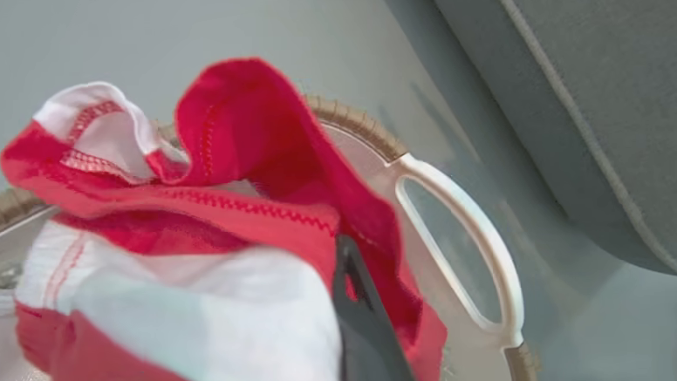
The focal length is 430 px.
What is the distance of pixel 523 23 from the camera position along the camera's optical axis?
365 millimetres

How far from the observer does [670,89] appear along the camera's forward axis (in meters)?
0.307

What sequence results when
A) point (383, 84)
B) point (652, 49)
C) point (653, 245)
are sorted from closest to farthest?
point (652, 49), point (653, 245), point (383, 84)

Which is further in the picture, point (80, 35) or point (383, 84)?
point (383, 84)

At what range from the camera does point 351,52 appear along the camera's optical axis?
0.450 meters

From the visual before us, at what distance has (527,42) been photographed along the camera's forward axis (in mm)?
369

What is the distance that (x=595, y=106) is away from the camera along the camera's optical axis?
0.349 meters

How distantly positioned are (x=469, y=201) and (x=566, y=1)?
0.211 metres

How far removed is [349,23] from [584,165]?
10.44 inches

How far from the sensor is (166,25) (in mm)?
371

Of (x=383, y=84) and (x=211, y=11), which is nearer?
(x=211, y=11)

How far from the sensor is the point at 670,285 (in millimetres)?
568

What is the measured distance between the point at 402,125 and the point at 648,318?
0.400 meters

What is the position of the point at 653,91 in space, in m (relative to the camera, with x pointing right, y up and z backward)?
(0.224, 0.070, -0.316)

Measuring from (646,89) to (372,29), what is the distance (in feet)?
0.848

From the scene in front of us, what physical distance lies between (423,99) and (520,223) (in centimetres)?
17.4

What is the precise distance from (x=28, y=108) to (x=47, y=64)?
0.039 m

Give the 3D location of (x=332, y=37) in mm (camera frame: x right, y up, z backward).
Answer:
(-6, 156, -446)

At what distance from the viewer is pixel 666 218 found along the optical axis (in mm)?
348

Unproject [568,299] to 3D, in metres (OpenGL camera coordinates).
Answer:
(0.259, -0.123, -0.484)

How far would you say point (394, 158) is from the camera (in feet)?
0.774

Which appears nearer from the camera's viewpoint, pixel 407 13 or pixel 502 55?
pixel 502 55

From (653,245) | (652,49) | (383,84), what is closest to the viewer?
(652,49)
